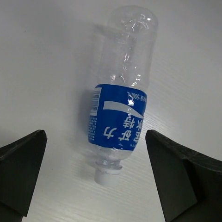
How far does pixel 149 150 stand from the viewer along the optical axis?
146mm

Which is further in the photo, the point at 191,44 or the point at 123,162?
the point at 191,44

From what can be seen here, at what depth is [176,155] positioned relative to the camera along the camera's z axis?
92 millimetres

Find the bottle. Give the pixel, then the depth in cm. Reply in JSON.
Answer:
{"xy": [122, 92], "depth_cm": 19.6}

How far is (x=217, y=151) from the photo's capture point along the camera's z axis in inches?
12.39

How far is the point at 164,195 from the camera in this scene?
0.356 feet

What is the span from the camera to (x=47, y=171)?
0.222m

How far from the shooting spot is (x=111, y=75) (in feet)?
0.848

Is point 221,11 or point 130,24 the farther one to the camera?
point 221,11

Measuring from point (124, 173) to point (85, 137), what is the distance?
0.253 ft

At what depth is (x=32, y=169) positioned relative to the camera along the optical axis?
119mm

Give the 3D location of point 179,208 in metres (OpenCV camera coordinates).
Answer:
(0.033, 0.047, 0.088)

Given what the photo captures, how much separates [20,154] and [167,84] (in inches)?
9.59

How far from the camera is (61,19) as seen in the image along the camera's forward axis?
0.788 ft

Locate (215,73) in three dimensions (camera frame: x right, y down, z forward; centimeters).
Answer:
(18.2, -6.5, 32.4)

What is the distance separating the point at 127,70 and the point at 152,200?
19.5cm

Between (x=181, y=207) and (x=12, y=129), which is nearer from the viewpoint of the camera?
(x=181, y=207)

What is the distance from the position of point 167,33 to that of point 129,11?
0.230ft
